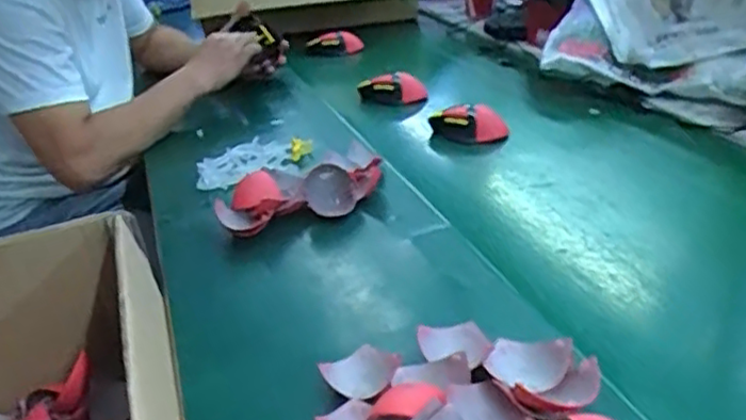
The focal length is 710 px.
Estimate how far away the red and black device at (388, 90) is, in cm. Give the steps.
Endpoints: (357, 88), (426, 88)
Real size ≈ 11.2 cm
Size in pixels = 426 - 357 = 69 px
Depth = focal length × real size / size in pixels = 710 × 11.2 / 69 = 115.2 cm
